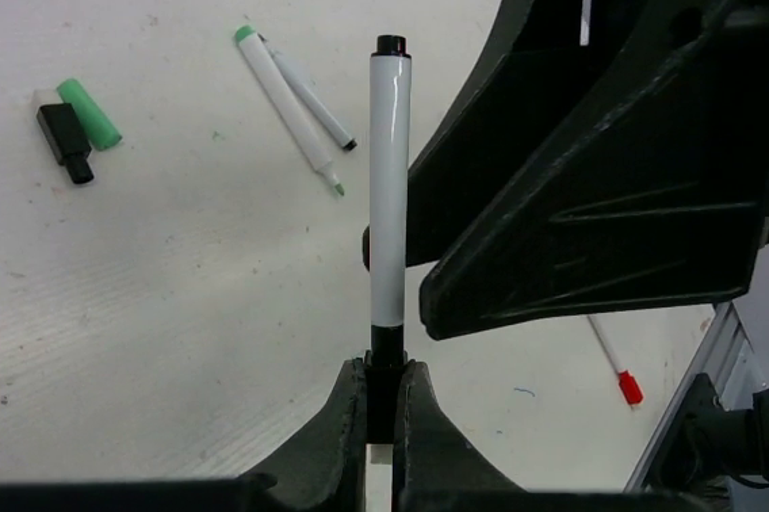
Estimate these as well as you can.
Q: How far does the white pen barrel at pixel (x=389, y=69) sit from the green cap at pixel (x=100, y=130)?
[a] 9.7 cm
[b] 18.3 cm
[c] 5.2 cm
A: b
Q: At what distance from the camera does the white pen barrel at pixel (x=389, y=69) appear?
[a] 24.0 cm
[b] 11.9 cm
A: b
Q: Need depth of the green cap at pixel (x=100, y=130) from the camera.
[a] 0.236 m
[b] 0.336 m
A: a
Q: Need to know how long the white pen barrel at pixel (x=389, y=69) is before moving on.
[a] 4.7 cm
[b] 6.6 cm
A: b
